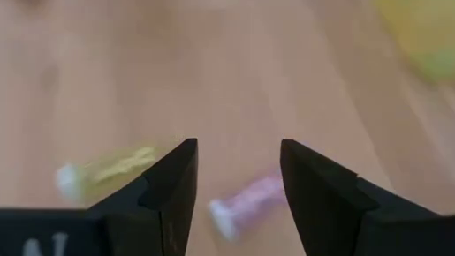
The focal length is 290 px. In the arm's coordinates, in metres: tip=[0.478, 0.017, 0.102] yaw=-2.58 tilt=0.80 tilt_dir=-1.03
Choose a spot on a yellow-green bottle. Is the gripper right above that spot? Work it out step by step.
Yellow-green bottle: at (106, 169)
Where the gripper would land: (223, 198)
Gap right in the image: about -0.086 m
Gap up in the image: about 0.019 m
Image right, in the arm's axes = (cos(yaw), sin(yaw)) = (cos(-2.58), sin(-2.58)) = (-0.846, -0.533)
Image up, in the arm's axes = (-sin(yaw), cos(yaw)) = (0.533, -0.846)
Move = gap right * image right + gap up * image up = -0.086 * (-0.846, -0.533) + 0.019 * (0.533, -0.846) = (0.083, 0.030) m
Target = tip + move = (0.478, 0.017) + (0.083, 0.030) = (0.561, 0.047) m
Length of the move = sqrt(0.083^2 + 0.030^2) = 0.088 m
Lined up (within 0.02 m)? 0.088 >= 0.02, so no
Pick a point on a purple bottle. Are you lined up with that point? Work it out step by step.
Purple bottle: at (248, 204)
Where the gripper would land: (223, 198)
Gap right in the image: about 0.015 m
Gap up in the image: about -0.007 m
Image right, in the arm's axes = (cos(yaw), sin(yaw)) = (cos(-2.58), sin(-2.58)) = (-0.846, -0.533)
Image up, in the arm's axes = (-sin(yaw), cos(yaw)) = (0.533, -0.846)
Move = gap right * image right + gap up * image up = 0.015 * (-0.846, -0.533) + (-0.007) * (0.533, -0.846) = (-0.016, -0.002) m
Target = tip + move = (0.478, 0.017) + (-0.016, -0.002) = (0.462, 0.015) m
Length of the move = sqrt((-0.016)^2 + (-0.002)^2) = 0.016 m
Lined up (within 0.02 m)? 0.016 < 0.02, so yes
